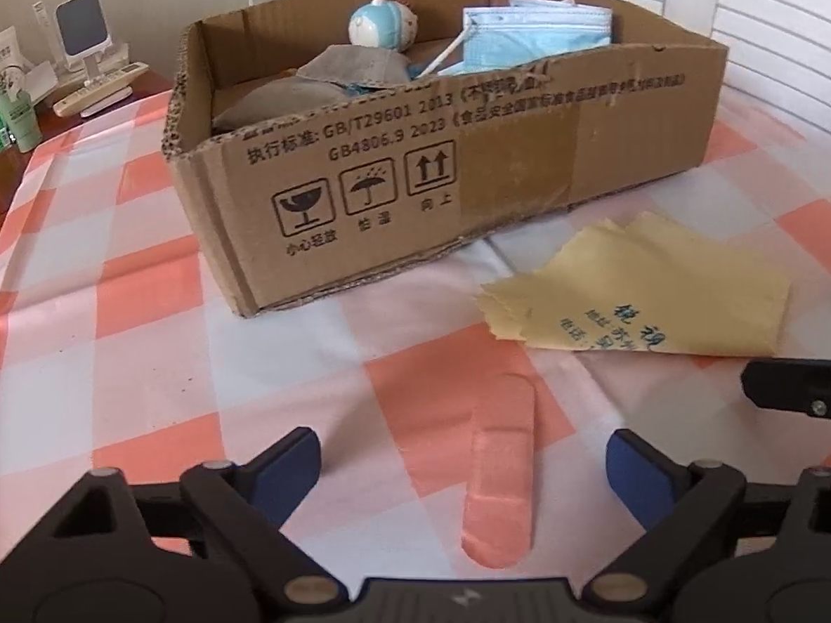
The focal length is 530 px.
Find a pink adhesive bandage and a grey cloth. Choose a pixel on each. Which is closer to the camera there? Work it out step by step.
Pink adhesive bandage: at (499, 472), depth ≈ 15.4 cm
Grey cloth: at (338, 72), depth ≈ 27.7 cm
Compare the depths: 15.4 < 27.7
Closer: pink adhesive bandage
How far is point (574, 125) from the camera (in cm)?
20.4
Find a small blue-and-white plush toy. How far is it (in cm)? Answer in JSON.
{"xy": [380, 27], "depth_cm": 32.7}
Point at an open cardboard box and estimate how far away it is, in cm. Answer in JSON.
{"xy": [471, 177], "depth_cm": 20.0}
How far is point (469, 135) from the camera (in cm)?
18.6
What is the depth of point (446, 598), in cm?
5.9
